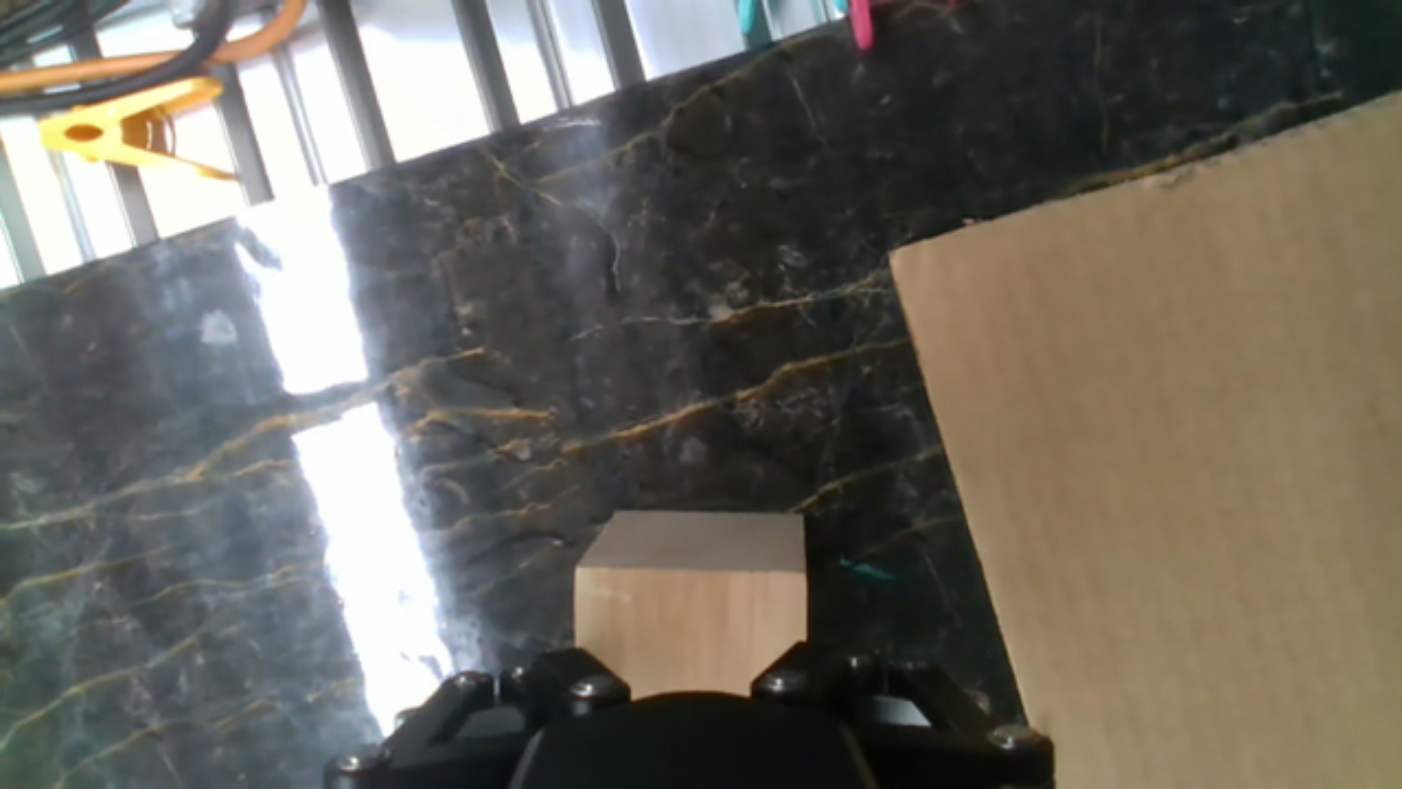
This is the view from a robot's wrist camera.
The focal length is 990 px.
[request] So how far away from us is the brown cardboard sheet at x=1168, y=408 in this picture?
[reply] 28.2 centimeters
